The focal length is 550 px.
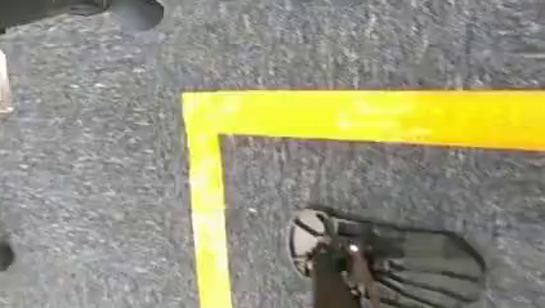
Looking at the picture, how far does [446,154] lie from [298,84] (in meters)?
0.181

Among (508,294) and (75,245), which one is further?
(75,245)

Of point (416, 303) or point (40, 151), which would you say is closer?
point (416, 303)

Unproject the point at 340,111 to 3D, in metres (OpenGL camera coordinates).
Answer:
(0.074, 0.047, -0.622)

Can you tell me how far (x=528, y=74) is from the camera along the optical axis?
0.529 m

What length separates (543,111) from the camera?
1.734 ft

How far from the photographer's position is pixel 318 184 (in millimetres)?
653

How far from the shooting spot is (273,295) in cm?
72.3

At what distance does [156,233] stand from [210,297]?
0.400ft

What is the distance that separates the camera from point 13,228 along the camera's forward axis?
966mm

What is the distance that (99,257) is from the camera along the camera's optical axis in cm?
87.4

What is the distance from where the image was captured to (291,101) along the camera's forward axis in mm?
650

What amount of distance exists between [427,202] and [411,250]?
5.4 cm

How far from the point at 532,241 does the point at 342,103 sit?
237mm

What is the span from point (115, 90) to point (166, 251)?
0.806 feet

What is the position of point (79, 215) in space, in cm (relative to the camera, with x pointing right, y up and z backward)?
(-31.6, -10.1, -87.8)

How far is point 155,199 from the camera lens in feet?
2.591

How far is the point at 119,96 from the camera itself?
2.565 feet

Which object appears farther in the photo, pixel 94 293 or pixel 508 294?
pixel 94 293

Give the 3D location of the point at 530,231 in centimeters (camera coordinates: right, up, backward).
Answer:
(25.0, -7.6, -55.2)

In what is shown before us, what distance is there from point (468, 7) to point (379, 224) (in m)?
0.243
